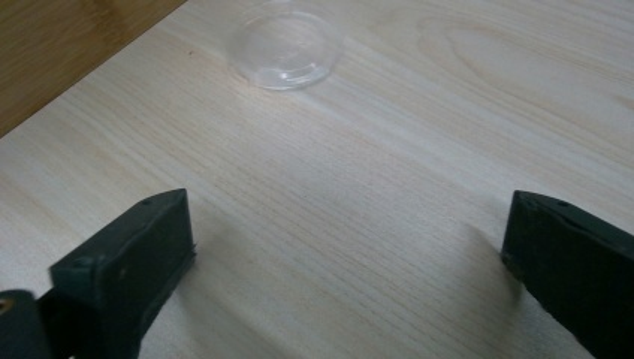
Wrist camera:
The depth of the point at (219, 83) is 12.9 centimeters.
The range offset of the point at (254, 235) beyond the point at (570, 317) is 3.6 centimeters.
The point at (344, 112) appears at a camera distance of 12.2 centimeters.
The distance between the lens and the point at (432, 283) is 9.3 centimeters.
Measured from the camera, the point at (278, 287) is 9.3 centimeters away.
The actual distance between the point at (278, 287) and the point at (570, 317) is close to 6.8 centimeters.
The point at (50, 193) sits 10.7 centimeters from the camera.
